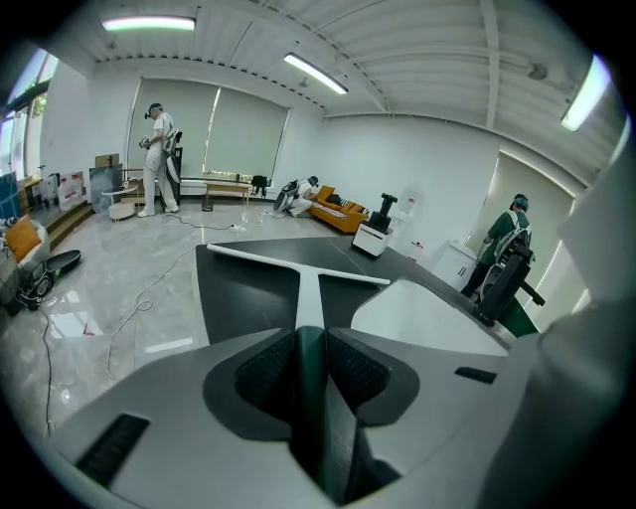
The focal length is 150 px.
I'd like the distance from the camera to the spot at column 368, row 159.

approximately 3.032 metres

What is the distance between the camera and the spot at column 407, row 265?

approximately 0.368 metres

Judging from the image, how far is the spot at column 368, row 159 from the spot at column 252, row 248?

approximately 3.791 metres

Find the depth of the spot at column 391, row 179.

approximately 2.758 metres

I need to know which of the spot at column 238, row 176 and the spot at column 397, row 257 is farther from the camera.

the spot at column 238, row 176

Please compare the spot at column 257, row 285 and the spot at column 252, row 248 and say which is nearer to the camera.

the spot at column 257, row 285

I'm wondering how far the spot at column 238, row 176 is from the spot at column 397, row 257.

approximately 4.405 metres

